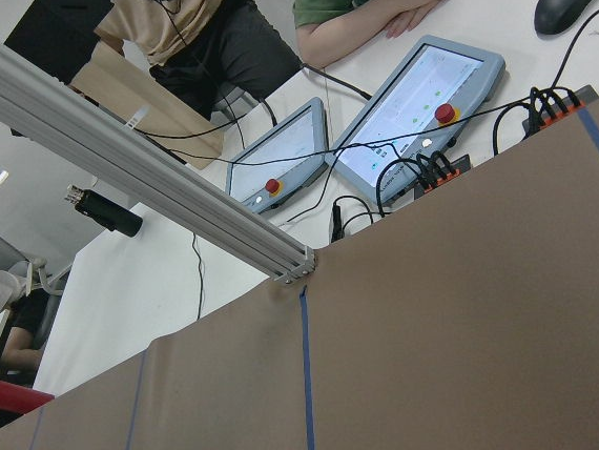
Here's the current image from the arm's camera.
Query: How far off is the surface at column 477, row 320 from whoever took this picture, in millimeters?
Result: 487 mm
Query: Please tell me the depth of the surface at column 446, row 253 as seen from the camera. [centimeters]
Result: 55 cm
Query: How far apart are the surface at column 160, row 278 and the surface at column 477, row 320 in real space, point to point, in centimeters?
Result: 93 cm
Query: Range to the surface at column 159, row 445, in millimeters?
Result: 745 mm
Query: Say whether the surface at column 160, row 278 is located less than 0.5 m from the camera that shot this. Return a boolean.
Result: false
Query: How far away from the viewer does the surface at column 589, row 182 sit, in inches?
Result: 19 in
